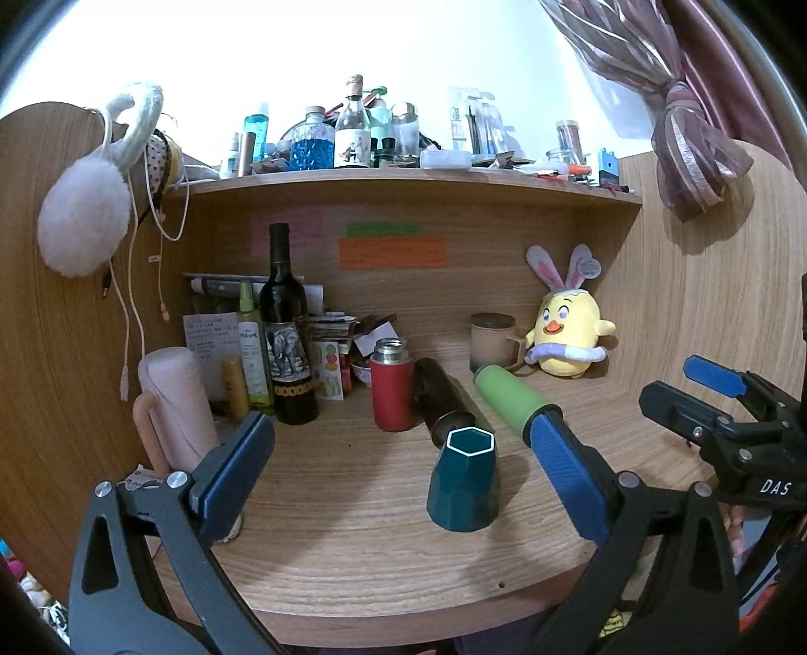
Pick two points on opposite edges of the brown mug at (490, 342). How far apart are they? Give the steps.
True size ~ 9.8 cm
Endpoints: (470, 342), (520, 342)
Size in pixels = 520 - 470 = 50 px
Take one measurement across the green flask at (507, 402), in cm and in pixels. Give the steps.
True size ~ 5.8 cm
Endpoints: (497, 414), (525, 384)
Size in pixels = sqrt((525 - 497)**2 + (414 - 384)**2) = 41 px
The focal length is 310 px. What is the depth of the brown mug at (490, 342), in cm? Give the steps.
Depth = focal length * true size / size in pixels = 310 * 9.8 / 50 = 60.8 cm
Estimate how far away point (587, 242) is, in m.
0.583
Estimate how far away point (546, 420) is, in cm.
9.7
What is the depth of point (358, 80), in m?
0.345
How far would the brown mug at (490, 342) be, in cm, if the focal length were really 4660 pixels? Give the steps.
Depth = focal length * true size / size in pixels = 4660 * 9.8 / 50 = 913.4 cm
